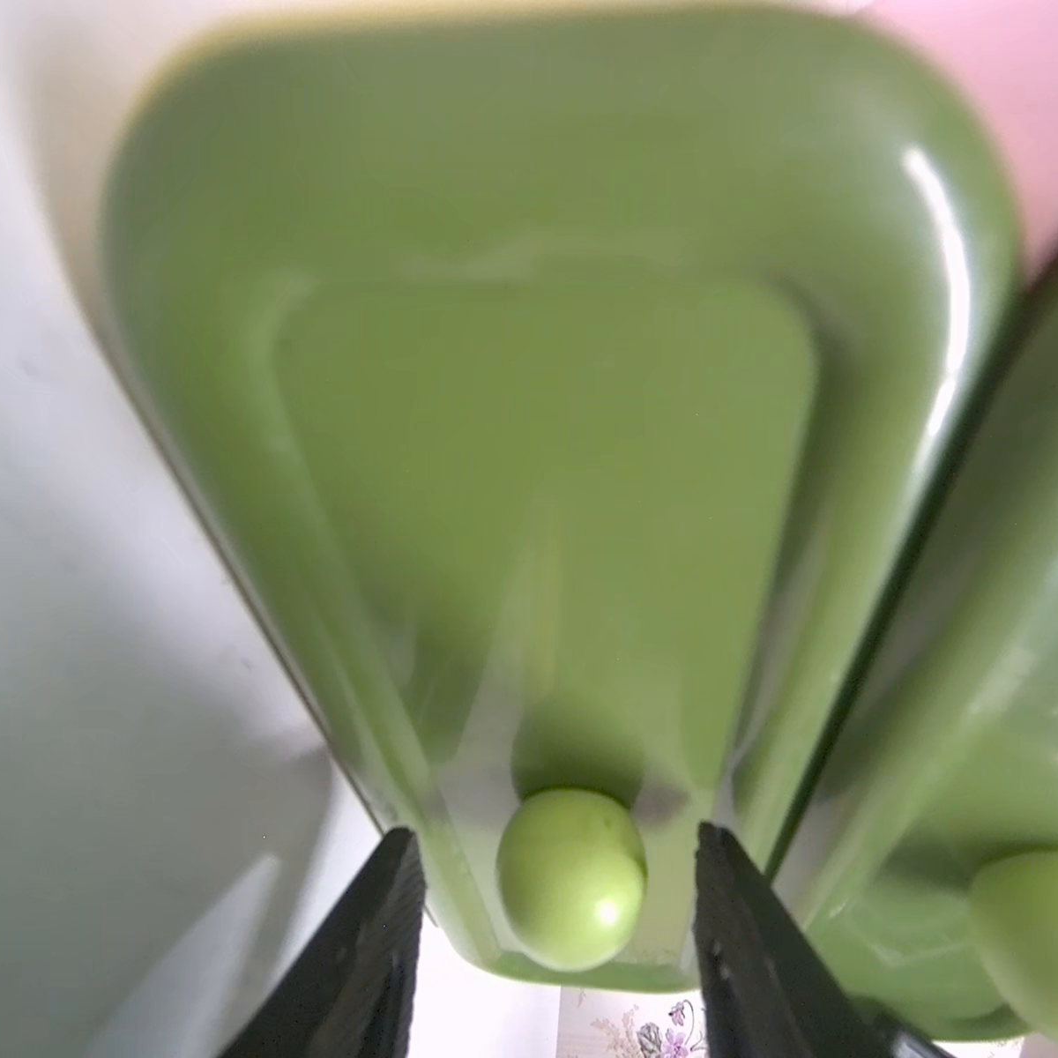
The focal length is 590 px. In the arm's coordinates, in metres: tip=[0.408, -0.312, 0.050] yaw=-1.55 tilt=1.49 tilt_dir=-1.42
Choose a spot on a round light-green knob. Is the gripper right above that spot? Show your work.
Round light-green knob: at (571, 850)
Going straight down, the gripper lands at: (578, 857)
Offset right in the image ≈ -0.004 m
Offset up in the image ≈ 0.005 m
Image right, in the arm's axes = (cos(yaw), sin(yaw)) = (cos(-1.55), sin(-1.55)) = (0.021, -1.000)
Image up, in the arm's axes = (-sin(yaw), cos(yaw)) = (1.000, 0.021)
Move = offset right · image right + offset up · image up = -0.004 · (0.021, -1.000) + 0.005 · (1.000, 0.021) = (0.005, 0.004) m
New position = tip + move = (0.408, -0.312) + (0.005, 0.004) = (0.413, -0.308) m
Length of the move = √(0.005² + 0.004²) = 0.006 m
Lined up (within 0.02 m)? 0.006 < 0.02, so yes
